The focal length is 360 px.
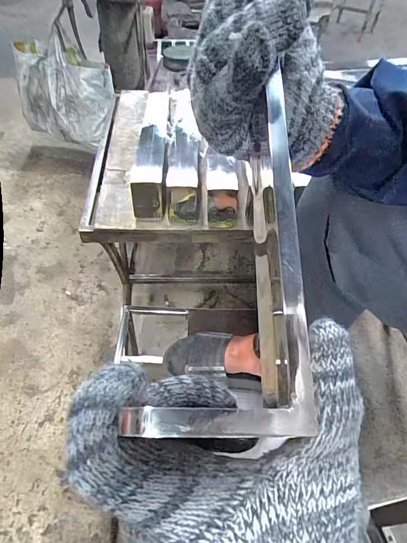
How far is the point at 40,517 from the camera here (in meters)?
0.80

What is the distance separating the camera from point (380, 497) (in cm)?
85.6

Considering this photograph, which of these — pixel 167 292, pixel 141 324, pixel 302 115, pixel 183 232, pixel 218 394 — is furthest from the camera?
pixel 167 292

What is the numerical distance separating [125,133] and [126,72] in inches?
32.23

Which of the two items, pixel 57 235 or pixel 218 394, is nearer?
pixel 218 394

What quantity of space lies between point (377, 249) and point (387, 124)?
11.8cm

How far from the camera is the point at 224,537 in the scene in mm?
129

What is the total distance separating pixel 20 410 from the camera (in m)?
0.94

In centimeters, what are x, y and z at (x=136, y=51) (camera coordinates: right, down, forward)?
(-25.6, -84.1, 135.6)

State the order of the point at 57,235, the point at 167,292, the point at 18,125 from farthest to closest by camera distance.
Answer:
the point at 18,125 > the point at 57,235 > the point at 167,292

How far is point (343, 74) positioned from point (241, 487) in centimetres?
139.1

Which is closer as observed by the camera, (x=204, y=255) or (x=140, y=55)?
(x=204, y=255)

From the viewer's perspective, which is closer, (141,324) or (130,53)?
(141,324)

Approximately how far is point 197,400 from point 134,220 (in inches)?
18.83

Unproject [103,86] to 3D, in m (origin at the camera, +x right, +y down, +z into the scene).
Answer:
(-0.368, -0.681, 1.305)

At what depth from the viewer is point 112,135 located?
2.536 ft

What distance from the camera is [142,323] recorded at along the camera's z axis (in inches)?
41.97

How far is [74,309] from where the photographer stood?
114.1 cm

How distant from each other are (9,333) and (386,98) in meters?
1.13

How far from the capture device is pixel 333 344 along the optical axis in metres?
0.15

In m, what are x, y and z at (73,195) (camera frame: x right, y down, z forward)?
(-0.535, -0.313, 1.458)

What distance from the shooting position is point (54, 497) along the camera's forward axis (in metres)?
0.82

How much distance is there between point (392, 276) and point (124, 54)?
4.566 ft
